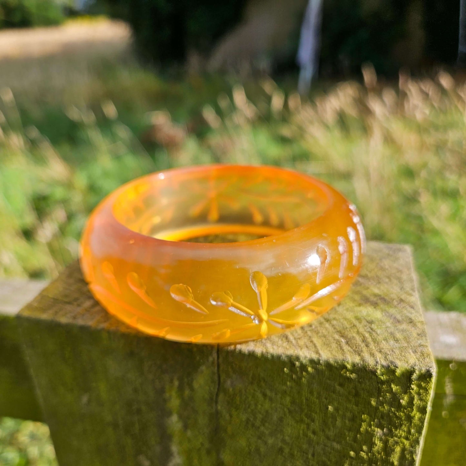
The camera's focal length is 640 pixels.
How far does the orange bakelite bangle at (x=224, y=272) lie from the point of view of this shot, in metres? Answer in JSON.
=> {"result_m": 0.183}
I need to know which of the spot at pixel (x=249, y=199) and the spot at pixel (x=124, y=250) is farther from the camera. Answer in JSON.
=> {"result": "spot at pixel (x=249, y=199)"}
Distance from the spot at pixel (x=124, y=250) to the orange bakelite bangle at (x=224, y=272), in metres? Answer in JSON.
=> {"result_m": 0.031}
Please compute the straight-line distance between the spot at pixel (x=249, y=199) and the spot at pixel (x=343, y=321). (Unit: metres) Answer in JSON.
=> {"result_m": 0.075}
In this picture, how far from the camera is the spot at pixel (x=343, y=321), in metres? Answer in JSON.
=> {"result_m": 0.204}
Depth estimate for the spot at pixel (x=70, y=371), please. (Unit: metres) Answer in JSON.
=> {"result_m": 0.210}
